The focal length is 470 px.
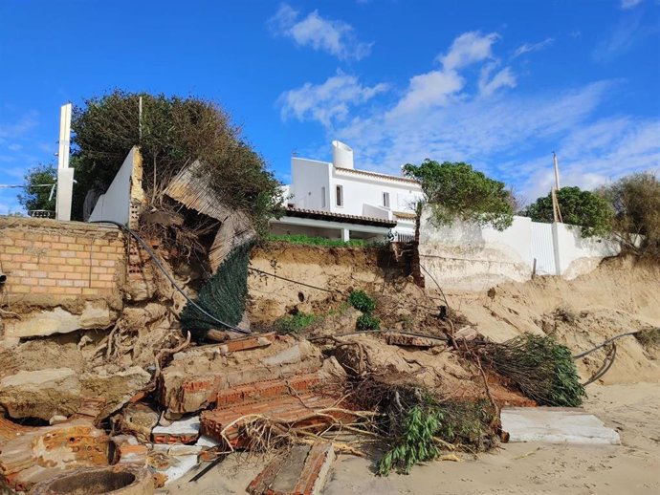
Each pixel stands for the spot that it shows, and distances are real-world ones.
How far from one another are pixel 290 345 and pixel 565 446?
3717mm

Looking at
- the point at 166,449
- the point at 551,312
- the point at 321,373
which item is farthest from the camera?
the point at 551,312

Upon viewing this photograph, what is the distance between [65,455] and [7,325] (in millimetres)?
2472

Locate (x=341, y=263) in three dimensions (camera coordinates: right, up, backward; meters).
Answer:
(0.32, -0.42, -12.68)

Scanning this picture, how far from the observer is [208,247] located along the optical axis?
8.80 m

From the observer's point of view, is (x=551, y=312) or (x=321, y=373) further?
(x=551, y=312)

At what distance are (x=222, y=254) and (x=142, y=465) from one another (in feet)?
16.5

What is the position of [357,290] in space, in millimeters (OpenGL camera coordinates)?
(684, -1068, -11836)

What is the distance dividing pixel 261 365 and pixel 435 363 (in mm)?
3072

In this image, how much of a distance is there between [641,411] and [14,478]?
8258mm

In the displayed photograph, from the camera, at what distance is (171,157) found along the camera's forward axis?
8836 mm

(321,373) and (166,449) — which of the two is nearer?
(166,449)

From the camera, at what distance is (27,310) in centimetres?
618

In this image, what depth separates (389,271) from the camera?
504 inches

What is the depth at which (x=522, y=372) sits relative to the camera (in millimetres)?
7539

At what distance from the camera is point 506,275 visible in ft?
45.0

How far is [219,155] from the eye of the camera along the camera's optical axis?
895 cm

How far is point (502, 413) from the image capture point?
6156mm

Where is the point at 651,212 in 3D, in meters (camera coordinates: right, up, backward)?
(10.69, 1.16, -15.68)

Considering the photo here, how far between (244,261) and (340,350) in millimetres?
2494

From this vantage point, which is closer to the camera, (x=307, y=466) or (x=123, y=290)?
(x=307, y=466)

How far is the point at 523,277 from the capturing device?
14.1 m

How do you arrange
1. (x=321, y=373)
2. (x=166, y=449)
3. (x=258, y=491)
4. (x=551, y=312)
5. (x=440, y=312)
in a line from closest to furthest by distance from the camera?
(x=258, y=491), (x=166, y=449), (x=321, y=373), (x=440, y=312), (x=551, y=312)
